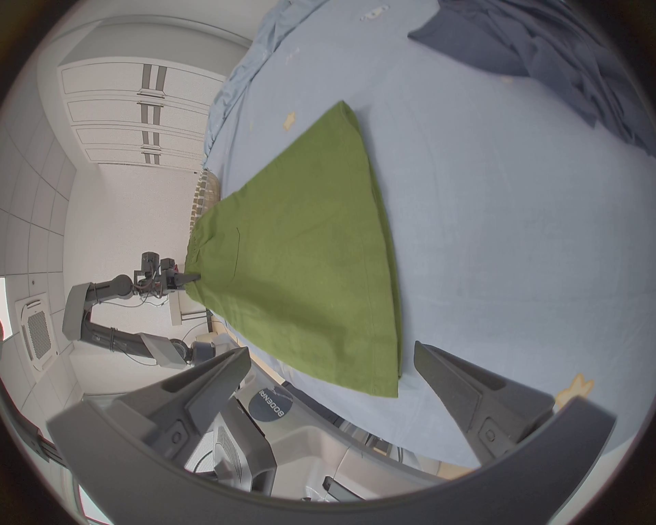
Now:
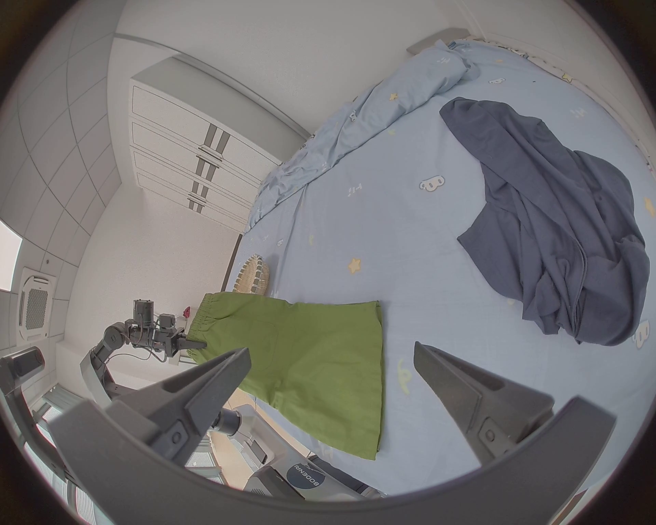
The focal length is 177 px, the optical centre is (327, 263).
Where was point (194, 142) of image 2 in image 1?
[131, 90]
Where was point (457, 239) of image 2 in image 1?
[409, 36]
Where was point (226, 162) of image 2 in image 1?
[169, 98]
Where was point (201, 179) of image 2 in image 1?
[149, 126]
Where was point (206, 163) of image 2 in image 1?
[149, 106]
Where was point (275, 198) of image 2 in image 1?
[221, 111]
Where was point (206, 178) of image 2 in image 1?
[154, 123]
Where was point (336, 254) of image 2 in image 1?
[272, 121]
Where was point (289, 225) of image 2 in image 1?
[234, 127]
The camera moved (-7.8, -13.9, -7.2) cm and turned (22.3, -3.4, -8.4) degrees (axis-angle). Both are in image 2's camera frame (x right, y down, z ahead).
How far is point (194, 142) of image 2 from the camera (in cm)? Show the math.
In image 1: (131, 90)
Lens distortion: too large to triangulate
Depth ≈ 109.0 cm
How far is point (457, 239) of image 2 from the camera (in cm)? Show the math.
In image 1: (409, 36)
Lens distortion: too large to triangulate
Depth ≈ 23.8 cm
